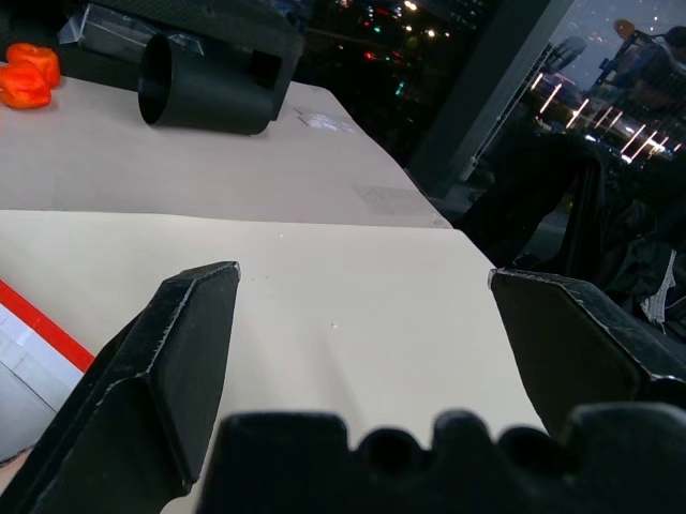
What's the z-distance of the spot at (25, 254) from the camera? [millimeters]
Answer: About 193 mm.
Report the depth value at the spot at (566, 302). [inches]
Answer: About 2.9 in.
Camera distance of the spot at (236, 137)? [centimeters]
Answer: About 41.0 cm.
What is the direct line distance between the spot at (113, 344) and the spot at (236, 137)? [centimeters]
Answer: About 37.4 cm.
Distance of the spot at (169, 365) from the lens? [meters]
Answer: About 0.062 m.
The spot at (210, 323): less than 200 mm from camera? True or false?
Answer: True.
